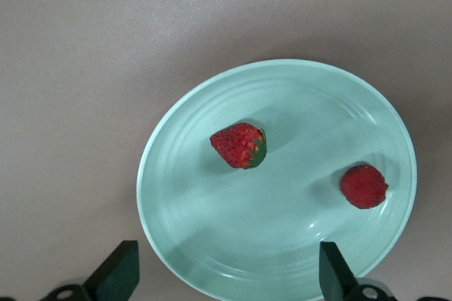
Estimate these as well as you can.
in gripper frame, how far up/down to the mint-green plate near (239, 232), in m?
Down by 0.025 m
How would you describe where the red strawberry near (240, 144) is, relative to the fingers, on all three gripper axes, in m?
Right by 0.005 m, up by 0.052 m, forward by 0.035 m
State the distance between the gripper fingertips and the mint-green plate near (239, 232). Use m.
0.082 m
